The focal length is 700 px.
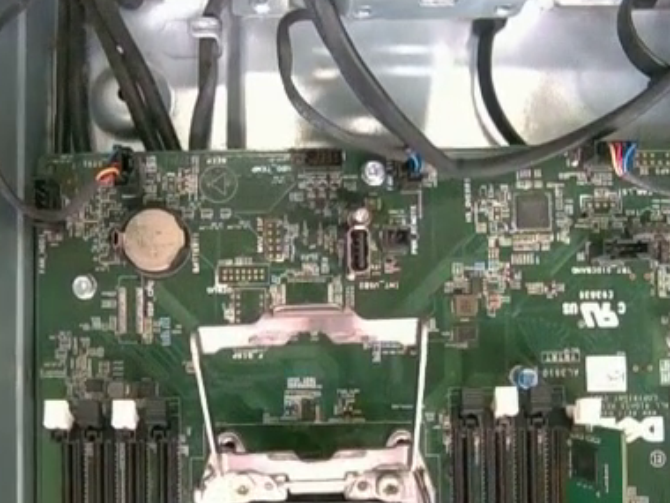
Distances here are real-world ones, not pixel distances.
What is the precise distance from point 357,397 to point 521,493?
60mm

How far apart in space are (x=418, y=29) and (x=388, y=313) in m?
0.102

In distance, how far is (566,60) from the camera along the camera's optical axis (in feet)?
0.835

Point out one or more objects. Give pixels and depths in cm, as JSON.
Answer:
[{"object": "green motherboard", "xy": [542, 267], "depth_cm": 23.0}]

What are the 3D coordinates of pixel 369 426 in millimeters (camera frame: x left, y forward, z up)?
(-11, 221, -56)

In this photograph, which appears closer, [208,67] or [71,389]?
[71,389]

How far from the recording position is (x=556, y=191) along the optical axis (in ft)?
0.767

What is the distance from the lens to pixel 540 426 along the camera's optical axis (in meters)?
0.212

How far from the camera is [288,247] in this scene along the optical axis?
22.8 cm

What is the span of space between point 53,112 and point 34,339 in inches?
3.13

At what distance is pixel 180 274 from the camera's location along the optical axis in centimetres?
22.6

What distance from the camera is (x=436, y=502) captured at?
217mm

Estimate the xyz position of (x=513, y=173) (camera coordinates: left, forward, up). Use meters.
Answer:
(-0.058, 0.235, 0.025)

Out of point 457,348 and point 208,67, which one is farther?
point 208,67

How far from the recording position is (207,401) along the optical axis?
218mm

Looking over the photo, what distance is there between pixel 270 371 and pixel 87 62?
5.02 inches

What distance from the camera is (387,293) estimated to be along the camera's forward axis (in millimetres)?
227

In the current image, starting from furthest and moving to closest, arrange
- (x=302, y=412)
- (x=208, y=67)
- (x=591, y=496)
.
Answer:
(x=208, y=67)
(x=302, y=412)
(x=591, y=496)
